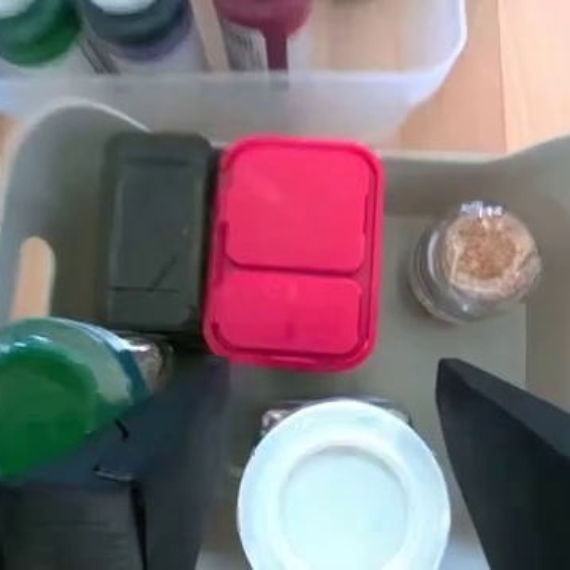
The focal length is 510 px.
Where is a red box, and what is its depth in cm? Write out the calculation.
Location: (293, 246)
Endpoints: (287, 367), (304, 138)
Span in the image = √((304 - 287)² + (367 - 138)²) = 230 px
Actual span ≈ 6.5 cm
Depth = focal length × actual span / span in the image = 510 × 6.5 / 230 = 14.4 cm
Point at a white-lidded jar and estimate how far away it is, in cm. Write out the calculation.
Location: (331, 485)
Endpoints: (239, 484), (447, 484)
Span in the image = 447 - 239 = 208 px
Actual span ≈ 4.3 cm
Depth = focal length × actual span / span in the image = 510 × 4.3 / 208 = 10.5 cm
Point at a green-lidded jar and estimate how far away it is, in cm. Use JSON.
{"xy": [27, 395], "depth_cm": 11.0}
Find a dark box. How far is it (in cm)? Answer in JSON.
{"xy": [154, 230], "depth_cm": 14.3}
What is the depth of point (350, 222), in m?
0.143
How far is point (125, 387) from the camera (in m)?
0.111
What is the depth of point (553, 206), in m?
0.183
